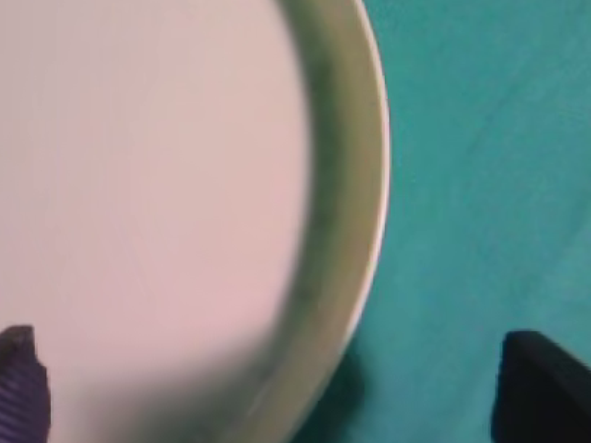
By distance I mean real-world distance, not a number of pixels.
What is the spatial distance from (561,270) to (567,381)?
0.314 feet

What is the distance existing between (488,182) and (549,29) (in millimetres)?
47

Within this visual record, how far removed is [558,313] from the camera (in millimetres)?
187

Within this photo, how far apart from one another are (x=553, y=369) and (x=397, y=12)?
0.407ft

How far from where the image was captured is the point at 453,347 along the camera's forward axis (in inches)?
7.22

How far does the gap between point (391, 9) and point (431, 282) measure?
0.251 ft

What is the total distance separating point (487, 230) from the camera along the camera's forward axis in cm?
19.0

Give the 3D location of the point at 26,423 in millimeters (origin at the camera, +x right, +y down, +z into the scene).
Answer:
(-40, 30, 109)

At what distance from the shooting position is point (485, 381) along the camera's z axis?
0.182 m

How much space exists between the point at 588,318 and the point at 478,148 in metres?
0.051

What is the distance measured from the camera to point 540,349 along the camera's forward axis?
10.9 cm

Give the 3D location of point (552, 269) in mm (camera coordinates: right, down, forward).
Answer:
(66, 12, 189)

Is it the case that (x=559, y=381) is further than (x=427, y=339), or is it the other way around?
(x=427, y=339)

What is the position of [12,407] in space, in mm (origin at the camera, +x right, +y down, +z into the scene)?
(-40, 26, 103)

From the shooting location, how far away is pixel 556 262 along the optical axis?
0.620 feet

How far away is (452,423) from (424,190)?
2.28 inches

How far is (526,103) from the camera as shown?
0.638ft

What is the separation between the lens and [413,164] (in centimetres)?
19.1

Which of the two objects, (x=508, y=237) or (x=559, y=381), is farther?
(x=508, y=237)

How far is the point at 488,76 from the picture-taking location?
0.196m
